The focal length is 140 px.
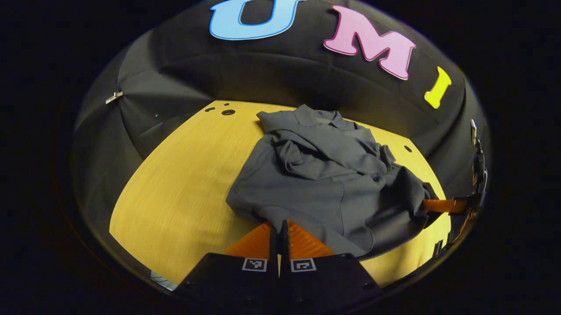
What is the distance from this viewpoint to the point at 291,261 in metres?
0.07

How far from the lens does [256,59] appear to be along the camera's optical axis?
1.148 ft

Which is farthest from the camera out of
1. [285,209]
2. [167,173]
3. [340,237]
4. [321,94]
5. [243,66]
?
[321,94]

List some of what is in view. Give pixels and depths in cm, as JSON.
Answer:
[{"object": "yellow wooden table", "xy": [175, 187], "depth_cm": 23.1}, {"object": "dark grey collared shirt", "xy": [324, 183], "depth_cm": 25.9}]

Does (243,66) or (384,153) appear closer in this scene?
(384,153)

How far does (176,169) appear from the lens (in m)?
0.27

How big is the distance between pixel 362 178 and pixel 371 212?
85 millimetres

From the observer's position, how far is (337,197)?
24.2 cm

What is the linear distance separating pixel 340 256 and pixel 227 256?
7.2 centimetres

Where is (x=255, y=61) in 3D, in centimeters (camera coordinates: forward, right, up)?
(35.9, -8.4, 38.7)

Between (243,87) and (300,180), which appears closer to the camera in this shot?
(300,180)

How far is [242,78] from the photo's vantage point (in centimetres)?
43.0

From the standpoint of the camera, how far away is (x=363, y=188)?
24.4 cm

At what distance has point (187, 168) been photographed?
0.27 meters

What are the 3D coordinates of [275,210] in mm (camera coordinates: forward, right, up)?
(183, -6, -77)

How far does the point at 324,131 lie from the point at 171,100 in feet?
2.15

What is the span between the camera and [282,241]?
0.324 feet

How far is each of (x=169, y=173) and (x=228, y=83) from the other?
43.3 cm
